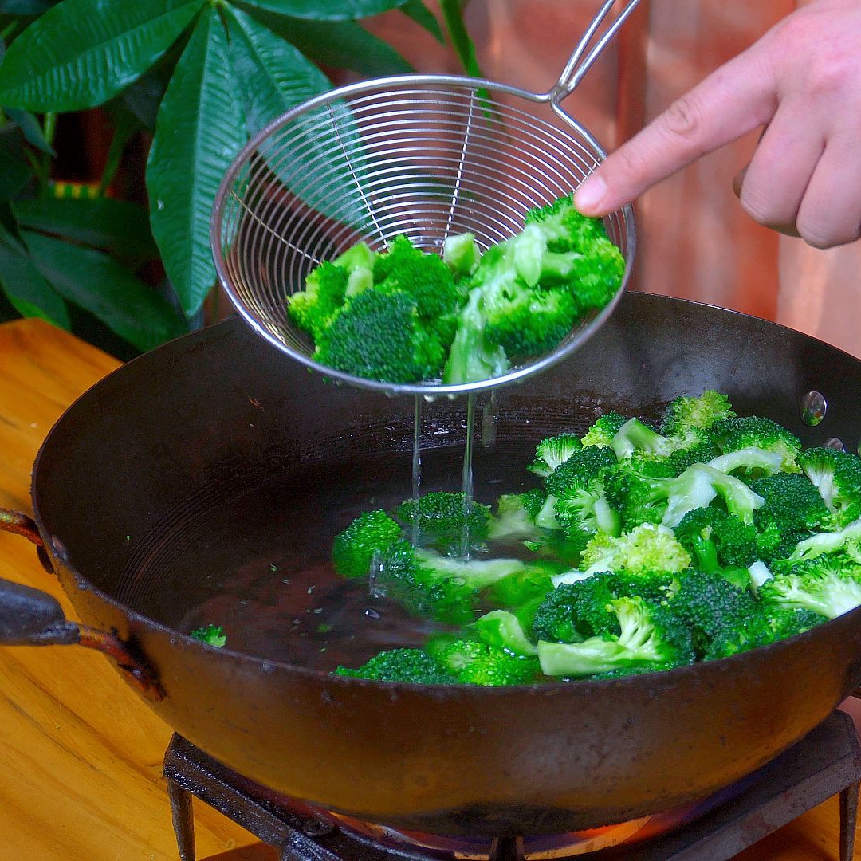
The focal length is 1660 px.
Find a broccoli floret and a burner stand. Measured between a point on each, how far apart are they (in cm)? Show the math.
Broccoli floret: pixel (624, 646), depth ≈ 63.6 cm
Burner stand: pixel (694, 840), depth ≈ 62.5 cm
Gap across the image ≈ 7.6 cm
Depth gap = 63.6 - 62.5 = 1.1 cm
Straight-line distance = sqrt(gap across the image^2 + depth gap^2) = sqrt(7.6^2 + 1.1^2) = 7.7 cm
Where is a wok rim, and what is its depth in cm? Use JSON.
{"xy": [459, 688], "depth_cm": 52.0}
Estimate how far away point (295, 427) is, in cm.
86.5
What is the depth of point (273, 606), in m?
0.739
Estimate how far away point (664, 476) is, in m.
0.784
